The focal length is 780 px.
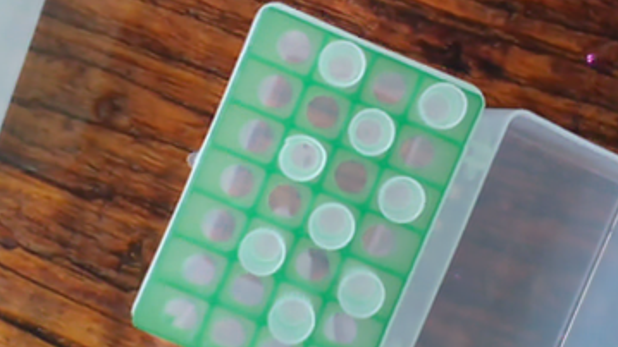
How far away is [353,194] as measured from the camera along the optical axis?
0.264 metres

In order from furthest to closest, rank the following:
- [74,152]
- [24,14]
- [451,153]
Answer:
[74,152] > [24,14] > [451,153]

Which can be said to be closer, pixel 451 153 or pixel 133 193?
pixel 451 153

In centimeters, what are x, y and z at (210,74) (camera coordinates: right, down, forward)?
(-5.1, -5.1, 40.2)

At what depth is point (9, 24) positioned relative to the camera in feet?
1.203

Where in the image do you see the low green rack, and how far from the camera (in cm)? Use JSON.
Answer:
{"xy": [174, 287], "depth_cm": 27.3}

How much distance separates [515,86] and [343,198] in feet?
0.570

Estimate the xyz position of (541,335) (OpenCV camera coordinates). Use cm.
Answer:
(12.1, 8.5, 40.4)

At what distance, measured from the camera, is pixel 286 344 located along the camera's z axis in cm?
26.7

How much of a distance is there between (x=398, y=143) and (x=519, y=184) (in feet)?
0.522

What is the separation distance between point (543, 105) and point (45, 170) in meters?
0.259

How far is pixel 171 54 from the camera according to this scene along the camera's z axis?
402 millimetres

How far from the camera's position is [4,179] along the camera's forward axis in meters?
0.406

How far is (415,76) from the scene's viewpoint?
0.861 feet

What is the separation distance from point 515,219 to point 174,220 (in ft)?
0.659

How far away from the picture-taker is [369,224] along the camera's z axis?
264 millimetres

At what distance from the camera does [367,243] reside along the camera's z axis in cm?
26.4

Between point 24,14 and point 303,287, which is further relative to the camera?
point 24,14
